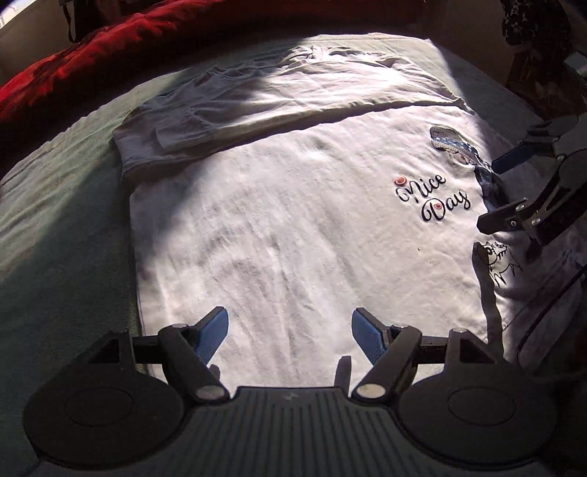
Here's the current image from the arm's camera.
Query: What's the depth to the surface at 163,308 (cm)?
Result: Somewhere near 17.9 centimeters.
Query: Please identify which of the surface at 374,36 and the surface at 194,203 is nearest the camera.
Result: Looks like the surface at 194,203.
Query: Is the surface at 152,350 nearer than 6 centimeters to the camera or not? (Y/N)
Result: N.
Query: Compute the depth of the surface at 438,44 in camera coordinates. Give it in cm.
Result: 50.1 centimeters.
Query: Which is more close to camera, the surface at 205,153 or the surface at 305,35?
Result: The surface at 205,153 sits closer.
Query: Length of the straight line joining the surface at 305,35 and the surface at 152,350 (cm)?
Result: Around 61.5 centimeters.
